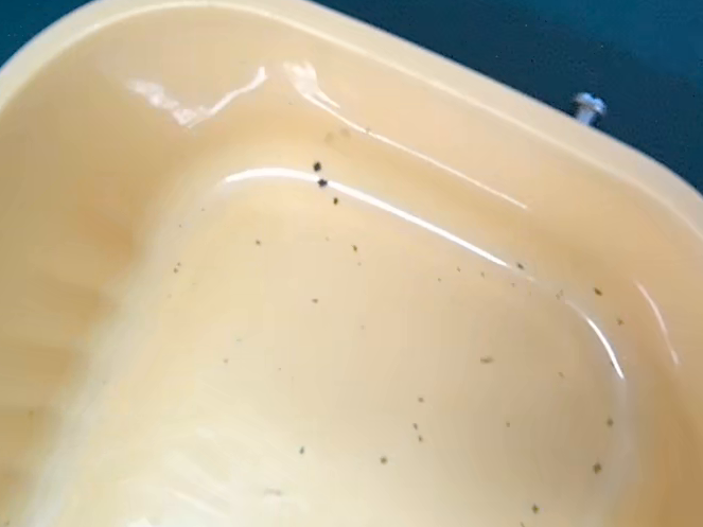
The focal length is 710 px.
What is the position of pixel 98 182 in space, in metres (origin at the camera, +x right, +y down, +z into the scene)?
(-0.057, -0.017, 0.172)

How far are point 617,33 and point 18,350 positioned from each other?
174 millimetres

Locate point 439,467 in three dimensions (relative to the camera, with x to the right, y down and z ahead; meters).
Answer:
(0.024, 0.049, 0.182)

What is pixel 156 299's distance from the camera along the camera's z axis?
198 millimetres

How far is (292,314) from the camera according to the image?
7.63 inches

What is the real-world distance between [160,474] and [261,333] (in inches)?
1.70

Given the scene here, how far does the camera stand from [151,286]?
198mm

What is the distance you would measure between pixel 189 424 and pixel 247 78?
0.279 ft

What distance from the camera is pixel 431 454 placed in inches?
7.18

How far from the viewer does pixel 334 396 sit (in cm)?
18.9

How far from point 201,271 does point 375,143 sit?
2.34 inches

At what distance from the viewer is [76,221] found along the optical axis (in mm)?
173

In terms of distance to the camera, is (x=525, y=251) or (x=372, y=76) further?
(x=525, y=251)

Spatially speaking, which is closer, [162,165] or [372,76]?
[372,76]

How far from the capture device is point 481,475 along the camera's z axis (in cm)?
18.0

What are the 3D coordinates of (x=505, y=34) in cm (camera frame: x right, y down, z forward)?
(4.5, -6.0, 20.2)

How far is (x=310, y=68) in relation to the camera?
155 millimetres

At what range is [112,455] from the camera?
194 mm

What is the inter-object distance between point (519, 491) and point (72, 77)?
13.5 cm

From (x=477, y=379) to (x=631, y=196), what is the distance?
6.9 cm
